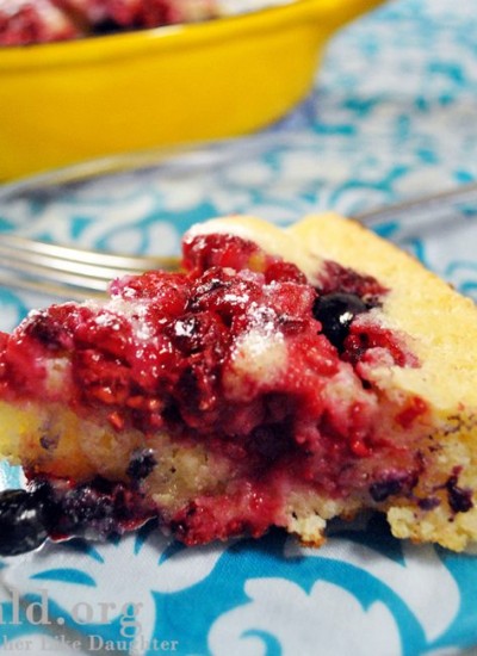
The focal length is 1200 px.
**Question:** Depth of the blueberry at column 338, row 314 from the viewer? Use a full sentence.
**Answer:** Along the camera's viewing axis, the blueberry at column 338, row 314 is 0.260 meters out.

**Question:** What is the distance between the camera and point column 395, row 524? Use a full sentence.
**Answer:** Relative to the camera, point column 395, row 524 sits at a depth of 0.246 meters.

**Question:** Estimate how far point column 280, row 308 lies from the blueberry at column 338, row 314 in the physical scene. Use a full sentence.
**Answer:** The segment joining the blueberry at column 338, row 314 and point column 280, row 308 has a length of 0.015 meters.

**Question:** What's the distance to point column 445, row 383 from the camera position? Use a full sentence.
**Answer:** Measured from the camera, point column 445, row 383 is 0.247 meters away.

